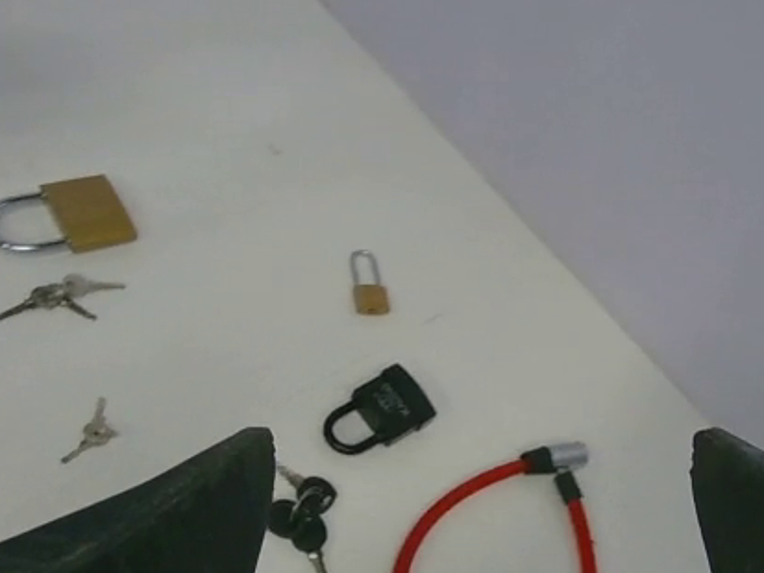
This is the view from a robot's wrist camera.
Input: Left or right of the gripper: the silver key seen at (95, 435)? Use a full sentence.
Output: The side of the gripper that the silver key seen at (95, 435) is on is the left.
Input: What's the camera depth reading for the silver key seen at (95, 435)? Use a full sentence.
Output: Relative to the camera, the silver key seen at (95, 435) sits at a depth of 499mm.
